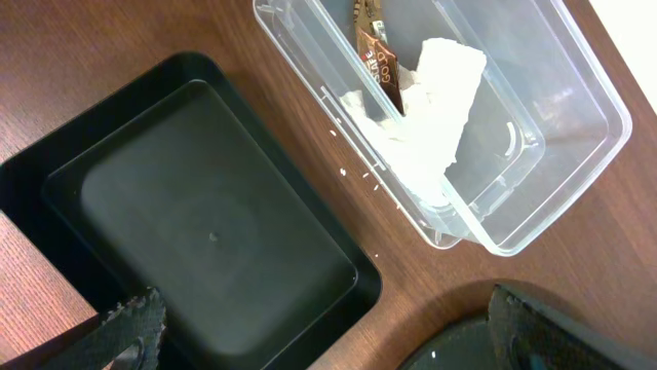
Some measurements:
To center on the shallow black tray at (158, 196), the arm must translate left.
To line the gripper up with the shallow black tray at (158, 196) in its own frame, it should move 153 mm left and 67 mm down.
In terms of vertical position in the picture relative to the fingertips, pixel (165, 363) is further down.
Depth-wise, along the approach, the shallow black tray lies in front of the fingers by 192 mm.
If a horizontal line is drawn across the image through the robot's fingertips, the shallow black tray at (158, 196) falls above it.
